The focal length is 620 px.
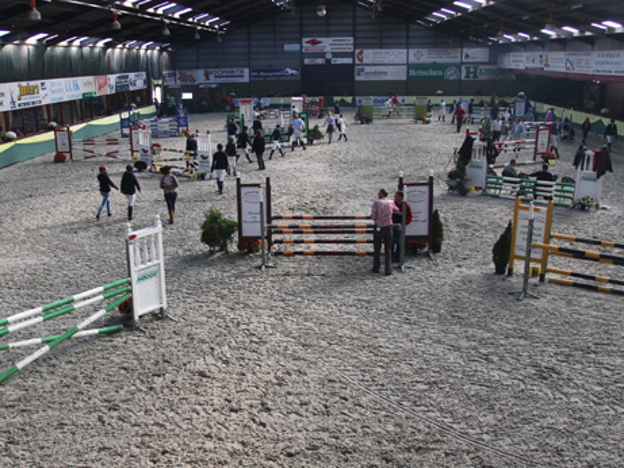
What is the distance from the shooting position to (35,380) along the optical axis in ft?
27.2

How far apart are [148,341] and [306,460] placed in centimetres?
393

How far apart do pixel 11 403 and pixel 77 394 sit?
803 mm

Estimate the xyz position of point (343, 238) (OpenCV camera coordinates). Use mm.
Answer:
(735, 113, 14748)

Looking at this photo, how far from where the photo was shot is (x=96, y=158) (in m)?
28.0

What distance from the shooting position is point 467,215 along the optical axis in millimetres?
17423

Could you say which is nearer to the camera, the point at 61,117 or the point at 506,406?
the point at 506,406

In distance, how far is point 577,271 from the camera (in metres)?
12.9

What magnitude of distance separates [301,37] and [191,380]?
1953 inches

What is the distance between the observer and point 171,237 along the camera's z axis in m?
15.3

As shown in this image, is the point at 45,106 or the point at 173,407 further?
the point at 45,106

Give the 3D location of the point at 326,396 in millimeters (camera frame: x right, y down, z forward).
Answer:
(187, 2085, 7905)

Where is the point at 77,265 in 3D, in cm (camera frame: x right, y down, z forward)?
(-500, 68, 1297)

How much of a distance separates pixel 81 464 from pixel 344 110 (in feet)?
161

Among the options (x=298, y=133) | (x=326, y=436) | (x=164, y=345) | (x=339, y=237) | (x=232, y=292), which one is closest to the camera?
(x=326, y=436)

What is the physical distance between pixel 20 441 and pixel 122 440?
1158 millimetres

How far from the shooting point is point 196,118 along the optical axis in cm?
4830

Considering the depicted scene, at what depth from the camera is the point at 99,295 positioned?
9520 millimetres

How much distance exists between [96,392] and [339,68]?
49.9 metres

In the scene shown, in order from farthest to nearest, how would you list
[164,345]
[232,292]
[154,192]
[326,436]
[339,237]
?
[154,192] > [339,237] > [232,292] > [164,345] > [326,436]

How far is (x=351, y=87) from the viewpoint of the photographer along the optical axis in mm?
55261

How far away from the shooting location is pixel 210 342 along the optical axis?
31.0 ft

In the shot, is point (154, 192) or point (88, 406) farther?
point (154, 192)
